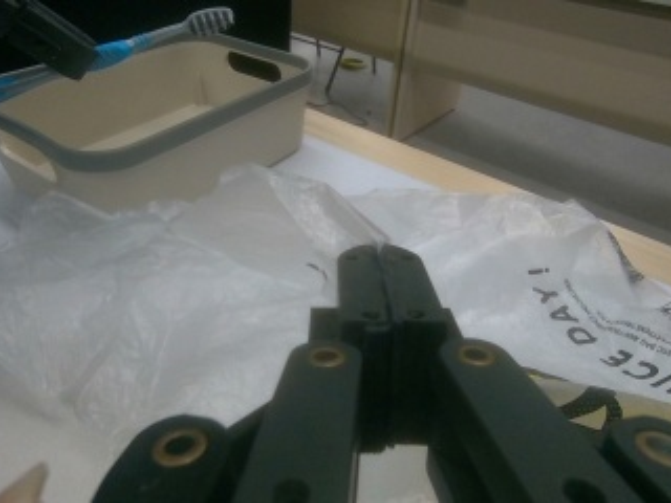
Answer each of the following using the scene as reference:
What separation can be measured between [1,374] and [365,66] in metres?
2.69

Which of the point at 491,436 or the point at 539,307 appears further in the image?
the point at 539,307

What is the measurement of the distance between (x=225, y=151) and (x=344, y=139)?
0.19m

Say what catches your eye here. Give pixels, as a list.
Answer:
- crumpled clear plastic bag [185,273]

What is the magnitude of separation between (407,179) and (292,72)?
170mm

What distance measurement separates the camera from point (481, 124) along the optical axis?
2.23m

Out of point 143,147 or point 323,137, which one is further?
point 323,137

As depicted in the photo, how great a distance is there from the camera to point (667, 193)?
73.07 inches

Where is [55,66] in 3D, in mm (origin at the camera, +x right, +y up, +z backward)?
(-166, 110, -268)

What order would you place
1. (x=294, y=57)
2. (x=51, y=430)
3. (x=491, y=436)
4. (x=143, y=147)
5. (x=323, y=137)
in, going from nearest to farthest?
1. (x=491, y=436)
2. (x=51, y=430)
3. (x=143, y=147)
4. (x=294, y=57)
5. (x=323, y=137)

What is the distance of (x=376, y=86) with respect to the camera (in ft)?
8.14

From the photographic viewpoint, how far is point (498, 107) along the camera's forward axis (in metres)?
2.40

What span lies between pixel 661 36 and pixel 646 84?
0.444 ft

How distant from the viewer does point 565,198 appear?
1779 mm

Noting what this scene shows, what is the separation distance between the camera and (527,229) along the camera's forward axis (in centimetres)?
31.9

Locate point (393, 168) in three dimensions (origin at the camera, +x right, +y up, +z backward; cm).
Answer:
(6.5, 9.3, -51.4)

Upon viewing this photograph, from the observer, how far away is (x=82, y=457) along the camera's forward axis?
0.24 meters

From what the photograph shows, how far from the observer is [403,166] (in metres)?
0.52
